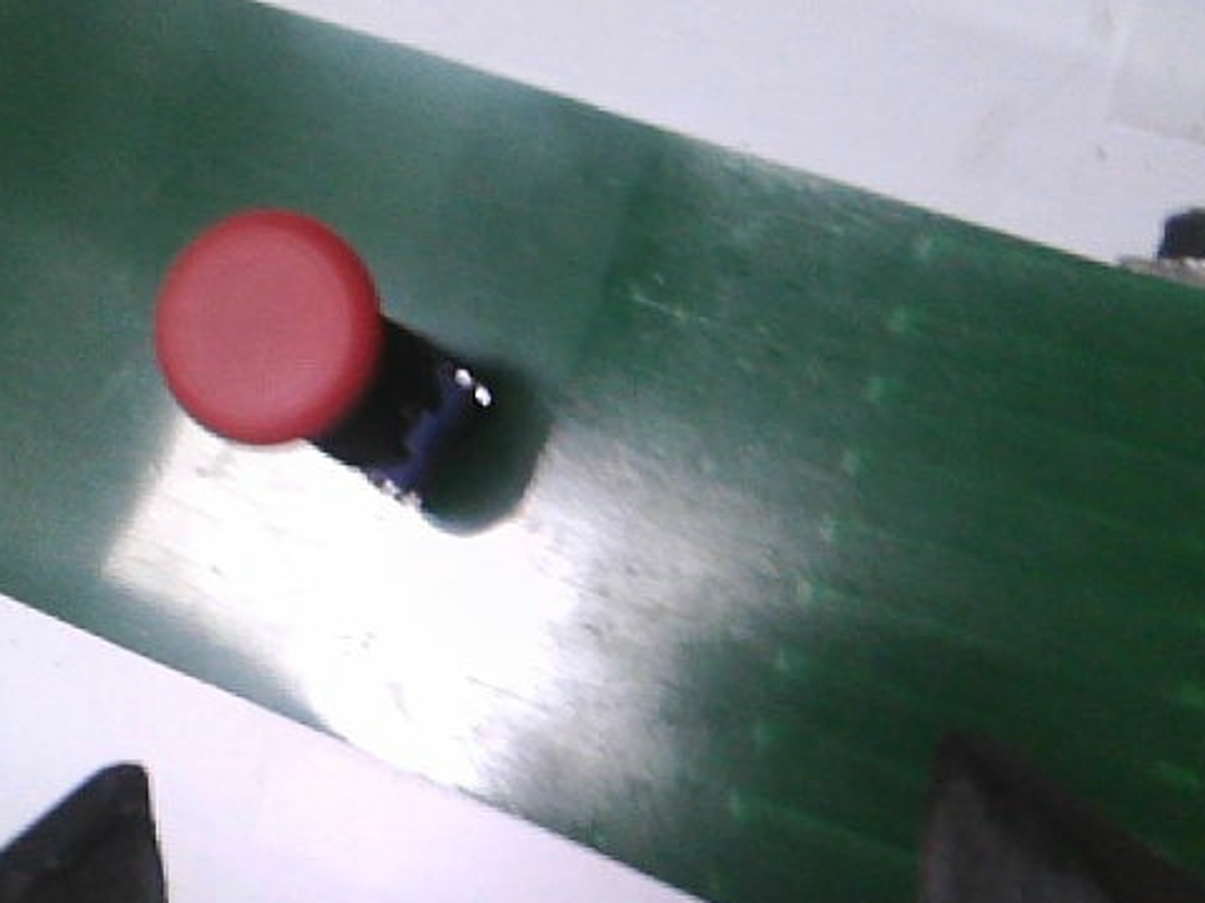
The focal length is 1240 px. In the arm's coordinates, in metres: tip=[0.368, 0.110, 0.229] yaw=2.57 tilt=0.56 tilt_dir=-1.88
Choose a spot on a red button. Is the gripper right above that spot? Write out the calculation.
Red button: pixel (267, 300)
Where the gripper would land: (671, 786)
Gap right in the image ~ -0.049 m
Gap up in the image ~ 0.074 m
Image right, in the arm's axes = (cos(yaw), sin(yaw)) = (cos(2.57), sin(2.57)) = (-0.841, 0.541)
Image up, in the arm's axes = (-sin(yaw), cos(yaw)) = (-0.541, -0.841)
Move = gap right * image right + gap up * image up = -0.049 * (-0.841, 0.541) + 0.074 * (-0.541, -0.841) = (0.001, -0.089) m
Goal = tip + move = (0.368, 0.110) + (0.001, -0.089) = (0.369, 0.021) m
Length of the move = sqrt(0.001**2 + (-0.089)**2) = 0.089 m
Lined up (within 0.02 m)? 0.089 >= 0.02, so no
